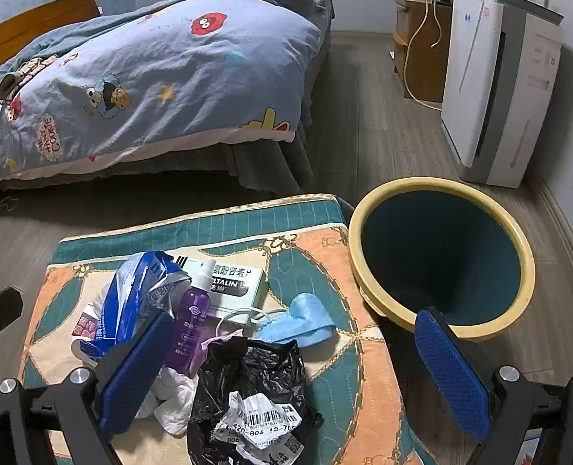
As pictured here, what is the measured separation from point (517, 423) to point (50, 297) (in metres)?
0.55

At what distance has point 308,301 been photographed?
0.979 ft

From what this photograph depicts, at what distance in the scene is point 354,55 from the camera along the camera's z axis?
6.137 feet

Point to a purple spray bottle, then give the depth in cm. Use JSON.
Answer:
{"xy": [189, 326], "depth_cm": 28.7}

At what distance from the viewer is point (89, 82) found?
56.9cm

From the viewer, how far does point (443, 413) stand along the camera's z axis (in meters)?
0.40

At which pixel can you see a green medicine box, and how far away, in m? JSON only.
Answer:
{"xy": [235, 285], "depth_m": 0.336}

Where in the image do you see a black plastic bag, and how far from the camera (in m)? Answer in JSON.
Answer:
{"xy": [250, 399], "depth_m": 0.216}

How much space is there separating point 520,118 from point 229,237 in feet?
2.70

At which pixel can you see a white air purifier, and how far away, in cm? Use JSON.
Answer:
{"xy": [497, 88], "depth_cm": 57.0}

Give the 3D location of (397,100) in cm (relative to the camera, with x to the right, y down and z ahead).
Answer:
(51.9, -62.5, 124.4)

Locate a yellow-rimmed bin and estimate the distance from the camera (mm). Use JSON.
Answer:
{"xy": [442, 258], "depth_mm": 485}

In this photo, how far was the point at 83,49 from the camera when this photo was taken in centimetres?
63.1

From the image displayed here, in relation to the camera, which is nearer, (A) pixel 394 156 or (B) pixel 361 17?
(A) pixel 394 156

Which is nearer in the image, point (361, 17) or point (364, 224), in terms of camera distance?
point (364, 224)

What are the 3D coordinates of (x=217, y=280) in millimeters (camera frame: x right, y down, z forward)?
(-82, 56, 345)

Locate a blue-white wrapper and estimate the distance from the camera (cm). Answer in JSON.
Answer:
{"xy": [123, 307], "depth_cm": 25.4}

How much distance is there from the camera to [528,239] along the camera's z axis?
628 millimetres

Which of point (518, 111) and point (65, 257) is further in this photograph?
point (518, 111)

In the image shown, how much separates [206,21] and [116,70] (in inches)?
10.07

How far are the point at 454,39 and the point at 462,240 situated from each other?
2.574 ft

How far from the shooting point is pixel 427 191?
41.6 centimetres

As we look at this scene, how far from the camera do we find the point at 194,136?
0.54 meters
